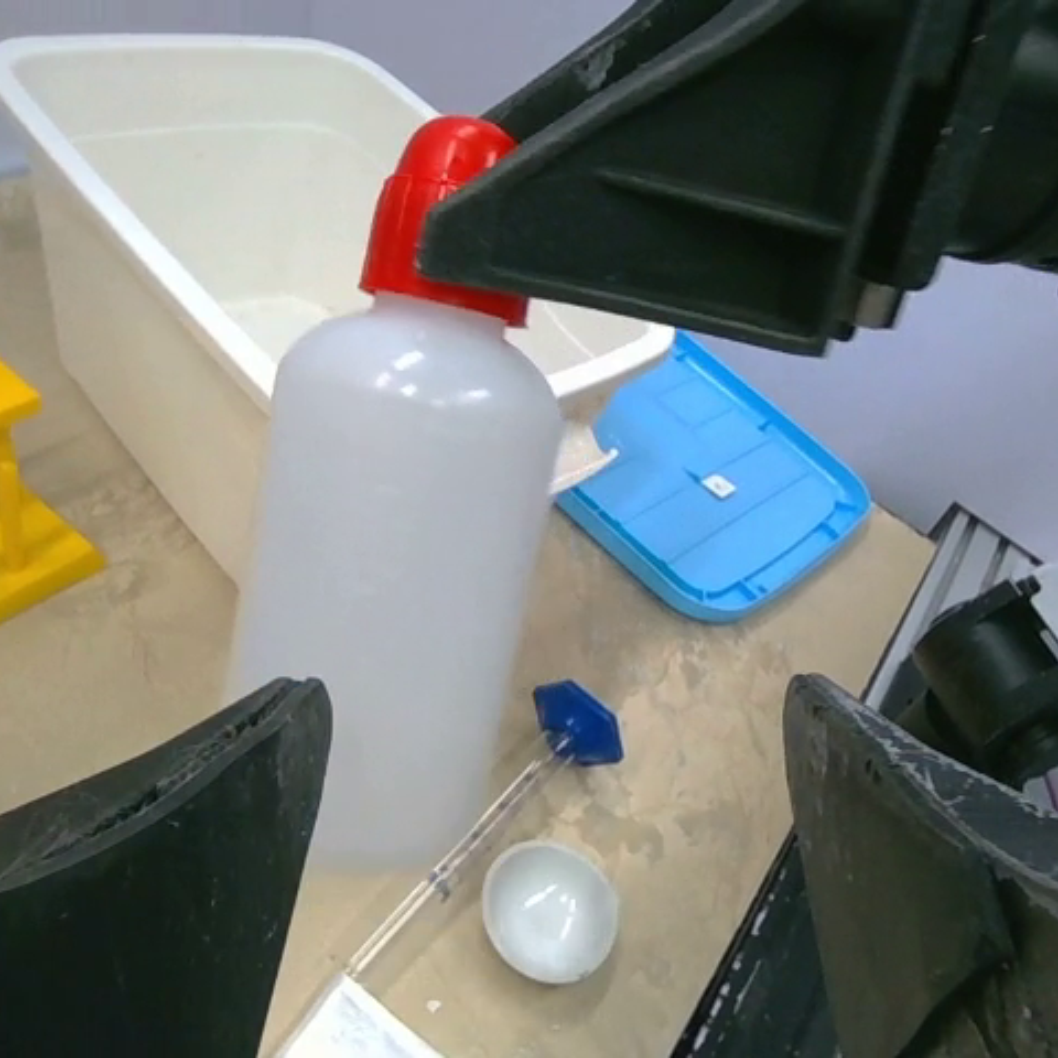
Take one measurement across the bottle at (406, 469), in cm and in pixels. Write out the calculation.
Actual span ≈ 15.0 cm
Edge pixels: (332, 867), (472, 119)
Apparent span = √((472 − 332)² + (867 − 119)²) = 761 px
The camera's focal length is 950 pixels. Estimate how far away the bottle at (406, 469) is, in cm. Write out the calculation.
Depth = focal length × actual span ÷ apparent span = 950 × 15.0 ÷ 761 = 18.7 cm
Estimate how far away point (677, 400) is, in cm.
76.1
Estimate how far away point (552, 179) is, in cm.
17.2
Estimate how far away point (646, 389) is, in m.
0.76
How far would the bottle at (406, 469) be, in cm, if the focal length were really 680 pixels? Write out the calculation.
Depth = focal length × actual span ÷ apparent span = 680 × 15.0 ÷ 761 = 13.4 cm
